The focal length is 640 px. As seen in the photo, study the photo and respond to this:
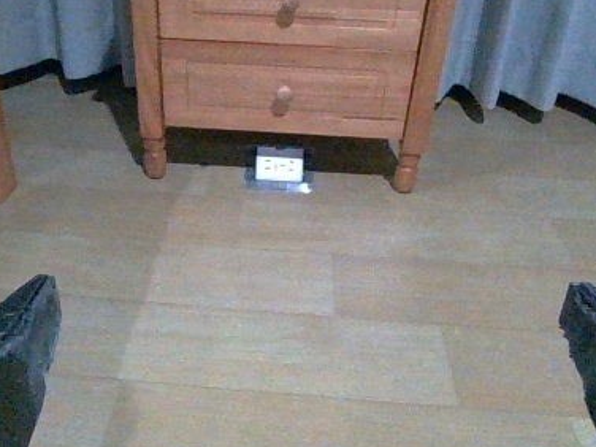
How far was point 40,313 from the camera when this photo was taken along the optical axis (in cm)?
9.2

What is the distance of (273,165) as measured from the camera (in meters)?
1.051

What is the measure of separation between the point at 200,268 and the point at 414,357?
31.2 centimetres

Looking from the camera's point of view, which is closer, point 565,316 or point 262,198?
point 565,316

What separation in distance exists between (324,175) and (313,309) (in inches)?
12.96

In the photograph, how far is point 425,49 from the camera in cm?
88.3

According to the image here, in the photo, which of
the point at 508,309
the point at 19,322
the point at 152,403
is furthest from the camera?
the point at 508,309

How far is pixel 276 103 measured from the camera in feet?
3.064

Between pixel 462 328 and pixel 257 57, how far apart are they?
18.20 inches

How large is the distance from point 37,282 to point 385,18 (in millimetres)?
843

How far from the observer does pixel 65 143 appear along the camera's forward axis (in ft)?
3.753

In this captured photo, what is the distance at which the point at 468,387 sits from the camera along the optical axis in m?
0.754

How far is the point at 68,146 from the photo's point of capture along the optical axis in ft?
3.738

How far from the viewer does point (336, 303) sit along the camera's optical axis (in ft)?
2.809

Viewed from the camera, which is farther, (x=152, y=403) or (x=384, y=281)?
(x=384, y=281)

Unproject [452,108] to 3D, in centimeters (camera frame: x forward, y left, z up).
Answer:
(136.7, -33.0, 24.7)

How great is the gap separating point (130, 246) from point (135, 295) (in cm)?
10.8

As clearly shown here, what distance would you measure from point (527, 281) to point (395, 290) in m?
0.192

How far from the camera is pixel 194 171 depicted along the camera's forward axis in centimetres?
109.3

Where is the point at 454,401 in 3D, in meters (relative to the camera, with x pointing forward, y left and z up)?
(0.737, -0.173, -0.198)

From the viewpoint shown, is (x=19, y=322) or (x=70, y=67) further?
(x=70, y=67)

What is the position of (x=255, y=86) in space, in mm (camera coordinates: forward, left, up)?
(924, 62, 203)

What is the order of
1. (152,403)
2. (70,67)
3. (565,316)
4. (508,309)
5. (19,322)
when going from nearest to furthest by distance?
(19,322)
(565,316)
(152,403)
(508,309)
(70,67)
